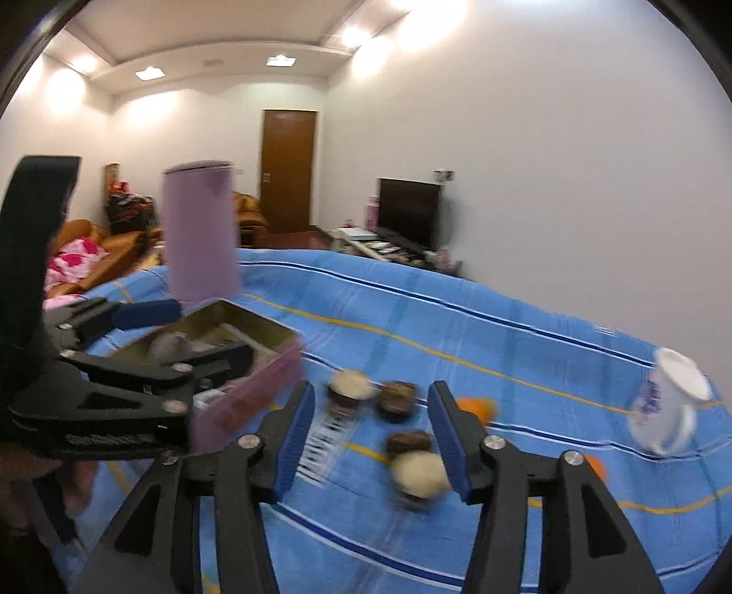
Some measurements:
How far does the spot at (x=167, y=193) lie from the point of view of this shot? 0.31 metres.
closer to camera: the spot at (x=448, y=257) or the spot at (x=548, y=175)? The spot at (x=548, y=175).
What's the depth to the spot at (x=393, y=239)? 2.12 metres.
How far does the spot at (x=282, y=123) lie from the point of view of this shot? 3.42 metres.
